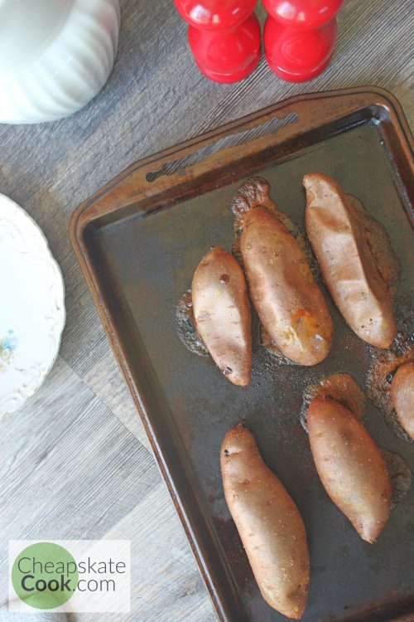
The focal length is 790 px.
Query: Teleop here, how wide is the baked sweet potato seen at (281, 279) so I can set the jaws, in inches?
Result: Around 2.2 inches across.
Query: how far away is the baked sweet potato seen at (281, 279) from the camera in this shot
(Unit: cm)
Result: Roughly 67.3 centimetres from the viewpoint.
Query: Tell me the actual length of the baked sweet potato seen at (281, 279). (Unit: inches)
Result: I make the baked sweet potato seen at (281, 279) about 6.5 inches.
